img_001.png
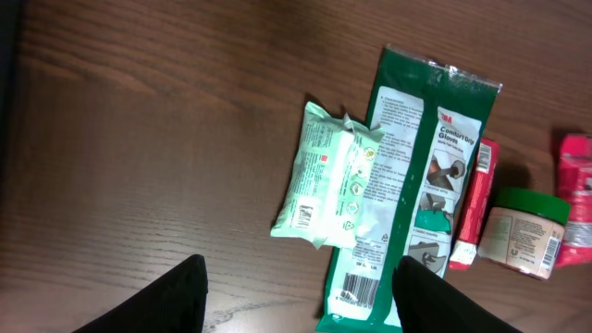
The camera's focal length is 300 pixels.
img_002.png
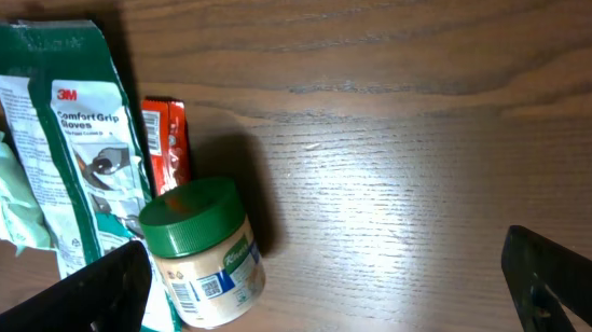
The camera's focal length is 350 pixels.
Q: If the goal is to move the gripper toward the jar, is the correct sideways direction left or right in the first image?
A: Right.
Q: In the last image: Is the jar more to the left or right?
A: Left.
